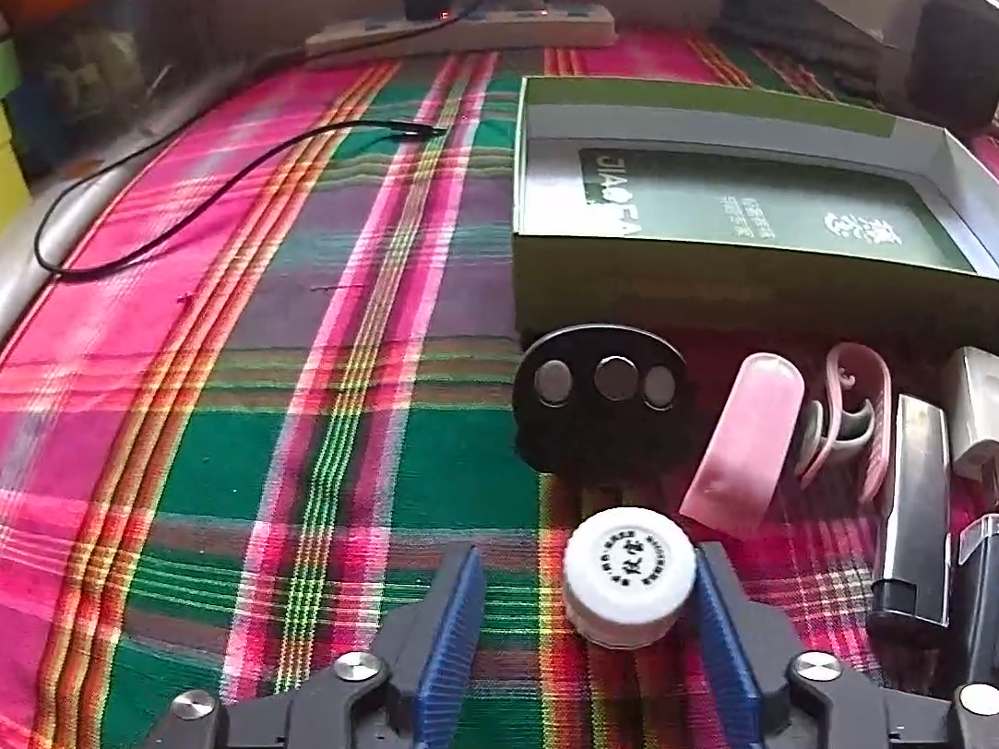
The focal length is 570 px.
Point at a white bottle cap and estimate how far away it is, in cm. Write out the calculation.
Pixel: (626, 564)
Opposite edges: (629, 507), (629, 648)
Apparent size = 648 - 507 = 141 px
Physical size ~ 3.0 cm
Depth = focal length * physical size / apparent size = 570 * 3.0 / 141 = 12.1 cm
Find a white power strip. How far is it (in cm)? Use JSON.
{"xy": [560, 23], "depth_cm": 37.3}
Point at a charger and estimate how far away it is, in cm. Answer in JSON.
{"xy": [995, 439], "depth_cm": 13.4}
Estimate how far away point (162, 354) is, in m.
0.16
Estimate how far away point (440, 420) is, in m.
0.15
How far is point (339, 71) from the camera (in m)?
0.36
